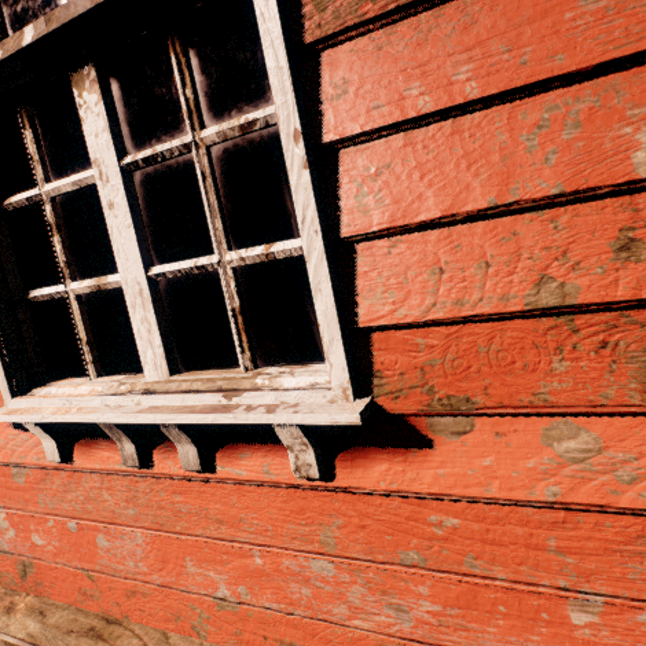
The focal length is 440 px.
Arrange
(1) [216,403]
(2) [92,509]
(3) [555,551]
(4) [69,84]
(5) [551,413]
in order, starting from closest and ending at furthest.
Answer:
(5) [551,413], (3) [555,551], (1) [216,403], (2) [92,509], (4) [69,84]

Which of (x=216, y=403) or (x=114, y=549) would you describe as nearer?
(x=216, y=403)

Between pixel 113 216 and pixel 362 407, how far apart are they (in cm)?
96

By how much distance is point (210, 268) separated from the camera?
127 cm

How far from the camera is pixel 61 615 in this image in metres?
1.89

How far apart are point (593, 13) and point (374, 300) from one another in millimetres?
673

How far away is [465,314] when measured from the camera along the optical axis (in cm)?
92

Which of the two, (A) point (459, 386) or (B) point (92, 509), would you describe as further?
(B) point (92, 509)

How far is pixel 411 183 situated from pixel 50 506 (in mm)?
1835

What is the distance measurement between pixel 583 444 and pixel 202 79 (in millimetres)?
7115

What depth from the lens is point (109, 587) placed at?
180 centimetres

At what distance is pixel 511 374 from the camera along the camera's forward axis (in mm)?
922

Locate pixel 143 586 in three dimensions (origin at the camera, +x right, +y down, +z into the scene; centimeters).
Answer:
(-64, 94, 171)

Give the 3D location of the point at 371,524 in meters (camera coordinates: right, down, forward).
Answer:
(0.13, 0.52, 1.19)

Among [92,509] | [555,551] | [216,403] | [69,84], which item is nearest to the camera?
[555,551]

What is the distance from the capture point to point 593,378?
2.80ft

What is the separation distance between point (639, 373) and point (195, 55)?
6403mm

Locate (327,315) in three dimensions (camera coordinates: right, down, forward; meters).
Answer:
(0.01, -0.02, 1.03)

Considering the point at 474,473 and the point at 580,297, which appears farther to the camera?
the point at 474,473

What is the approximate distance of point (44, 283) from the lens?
2.19 meters

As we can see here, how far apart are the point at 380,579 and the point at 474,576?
0.87 ft

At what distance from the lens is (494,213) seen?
0.85 m

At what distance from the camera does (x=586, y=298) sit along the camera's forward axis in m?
0.82
